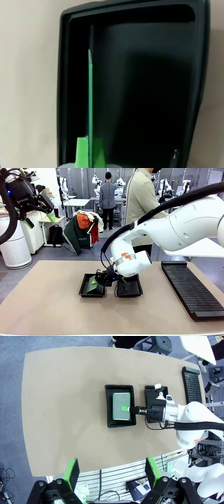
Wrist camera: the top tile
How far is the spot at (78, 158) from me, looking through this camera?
Approximately 5.4 in
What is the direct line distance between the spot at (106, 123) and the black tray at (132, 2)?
Approximately 4.6 in
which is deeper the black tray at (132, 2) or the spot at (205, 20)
The black tray at (132, 2)
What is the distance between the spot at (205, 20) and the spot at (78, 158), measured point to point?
Approximately 4.4 in
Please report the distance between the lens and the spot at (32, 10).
Approximately 12.6 in
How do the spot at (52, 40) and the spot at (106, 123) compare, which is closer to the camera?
The spot at (106, 123)
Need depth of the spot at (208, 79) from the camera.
Approximately 5.4 in
